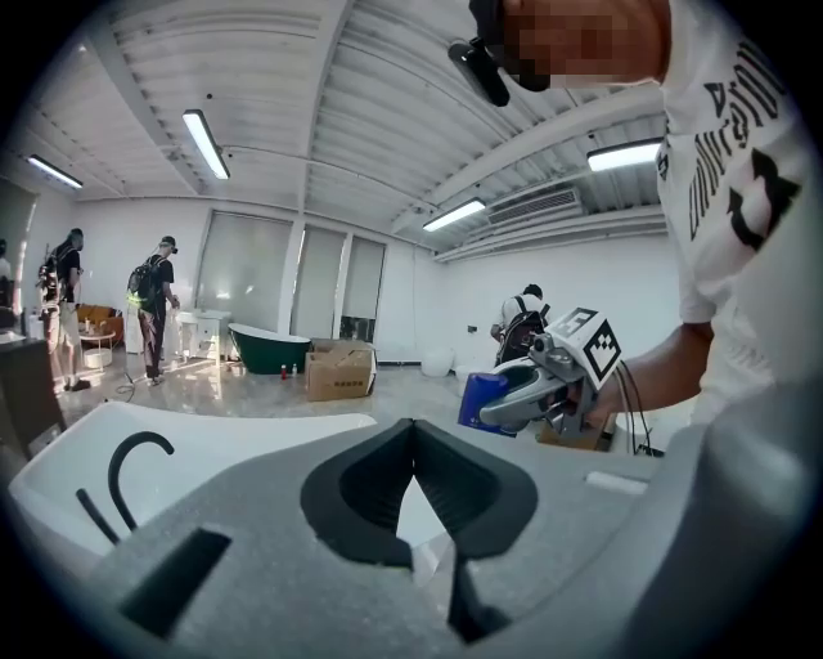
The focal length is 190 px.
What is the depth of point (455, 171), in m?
1.958
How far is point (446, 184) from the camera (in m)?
2.115
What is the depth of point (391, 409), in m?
2.246
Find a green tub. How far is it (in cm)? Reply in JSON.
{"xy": [269, 346], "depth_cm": 245.4}
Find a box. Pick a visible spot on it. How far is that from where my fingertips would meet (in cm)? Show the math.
Where the fingertips would meet: at (424, 414), depth ≈ 11.0 cm
Box: at (337, 372), depth ≈ 218.2 cm
Ahead = object depth - fingertip depth = 218.2 - 11.0 = 207.2 cm
Right of the fingertips ≈ -88.2 cm
Down from the fingertips ≈ 50.7 cm
Straight-line distance = √(ahead² + right² + down²) = √(207.2² + (-88.2)² + 50.7²) = 230.8 cm
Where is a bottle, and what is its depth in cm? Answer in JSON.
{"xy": [481, 398], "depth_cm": 21.0}
